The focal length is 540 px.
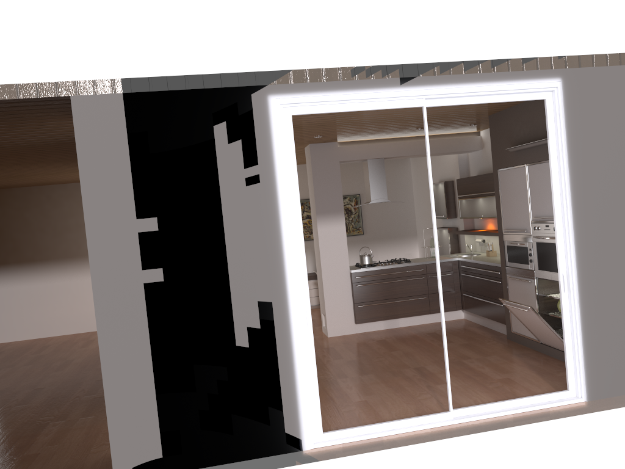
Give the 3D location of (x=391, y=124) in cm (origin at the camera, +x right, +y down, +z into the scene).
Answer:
(94, -130, 643)

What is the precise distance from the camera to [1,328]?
955 centimetres

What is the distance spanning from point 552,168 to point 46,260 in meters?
8.58

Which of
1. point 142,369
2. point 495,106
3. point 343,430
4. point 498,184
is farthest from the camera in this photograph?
point 498,184

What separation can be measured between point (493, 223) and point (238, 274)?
503cm

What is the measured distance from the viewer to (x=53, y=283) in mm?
9685

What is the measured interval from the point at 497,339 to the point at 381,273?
70.0 inches

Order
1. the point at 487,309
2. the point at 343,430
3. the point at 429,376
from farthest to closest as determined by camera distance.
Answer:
the point at 487,309 → the point at 429,376 → the point at 343,430

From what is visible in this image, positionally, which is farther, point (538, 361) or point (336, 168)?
point (336, 168)

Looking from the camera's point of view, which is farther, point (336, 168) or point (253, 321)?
point (336, 168)

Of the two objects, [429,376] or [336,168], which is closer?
[429,376]

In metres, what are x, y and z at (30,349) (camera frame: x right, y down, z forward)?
(-4.57, 1.86, 8.79)

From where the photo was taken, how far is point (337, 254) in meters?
7.57

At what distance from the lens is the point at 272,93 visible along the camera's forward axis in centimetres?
392

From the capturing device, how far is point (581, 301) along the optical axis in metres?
4.39

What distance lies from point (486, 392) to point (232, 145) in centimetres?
311

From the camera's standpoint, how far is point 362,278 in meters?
7.56

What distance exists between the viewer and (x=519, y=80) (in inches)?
168

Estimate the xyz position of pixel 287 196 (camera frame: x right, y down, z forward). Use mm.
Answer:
(-181, -275, 3961)

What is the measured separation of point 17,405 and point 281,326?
3653 millimetres

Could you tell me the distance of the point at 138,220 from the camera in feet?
12.4

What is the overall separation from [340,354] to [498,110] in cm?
341

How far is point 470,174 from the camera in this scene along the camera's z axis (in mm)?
8344
